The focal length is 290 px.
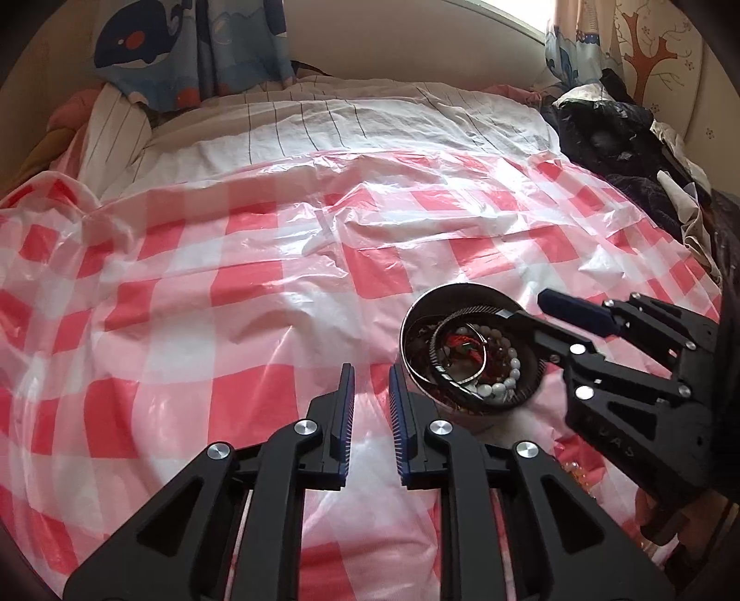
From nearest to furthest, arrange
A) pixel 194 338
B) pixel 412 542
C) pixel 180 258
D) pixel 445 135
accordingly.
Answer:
pixel 412 542 < pixel 194 338 < pixel 180 258 < pixel 445 135

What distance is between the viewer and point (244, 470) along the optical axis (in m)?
0.06

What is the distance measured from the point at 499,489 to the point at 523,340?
0.12 meters

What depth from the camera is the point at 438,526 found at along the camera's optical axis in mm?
129

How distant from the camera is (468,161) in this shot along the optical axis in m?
0.42

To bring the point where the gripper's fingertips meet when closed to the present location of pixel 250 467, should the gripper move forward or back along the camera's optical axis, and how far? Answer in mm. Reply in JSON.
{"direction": "back", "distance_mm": 65}

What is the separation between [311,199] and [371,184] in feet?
0.26

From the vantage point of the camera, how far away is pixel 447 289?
7.72 inches

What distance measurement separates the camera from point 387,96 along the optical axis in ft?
1.91

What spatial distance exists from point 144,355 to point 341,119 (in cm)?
52.2

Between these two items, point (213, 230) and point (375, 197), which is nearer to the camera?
point (213, 230)

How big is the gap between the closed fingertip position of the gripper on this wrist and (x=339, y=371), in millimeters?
58

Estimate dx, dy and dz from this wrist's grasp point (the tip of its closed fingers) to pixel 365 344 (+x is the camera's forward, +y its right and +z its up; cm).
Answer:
(7.2, -0.1, 0.4)

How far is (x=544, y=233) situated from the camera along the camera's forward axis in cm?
29.6

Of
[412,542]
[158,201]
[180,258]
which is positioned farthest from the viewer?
[158,201]

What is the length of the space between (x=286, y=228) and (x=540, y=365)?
25.5 cm

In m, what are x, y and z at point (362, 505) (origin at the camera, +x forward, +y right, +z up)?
(0.129, -0.003, -0.114)

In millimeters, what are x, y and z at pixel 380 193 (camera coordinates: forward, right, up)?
(329, 15, 131)

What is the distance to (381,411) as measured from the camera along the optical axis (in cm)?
18.0

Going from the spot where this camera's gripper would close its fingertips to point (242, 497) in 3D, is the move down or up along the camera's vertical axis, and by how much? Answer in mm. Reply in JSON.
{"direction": "down", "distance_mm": 21}

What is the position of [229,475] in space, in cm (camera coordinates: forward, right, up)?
(5.8, -3.6, -4.6)

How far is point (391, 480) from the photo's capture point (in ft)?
0.48

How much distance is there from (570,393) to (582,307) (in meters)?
0.06

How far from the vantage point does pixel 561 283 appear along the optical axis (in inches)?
9.93

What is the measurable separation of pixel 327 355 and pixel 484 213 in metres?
0.26

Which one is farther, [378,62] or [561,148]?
[378,62]
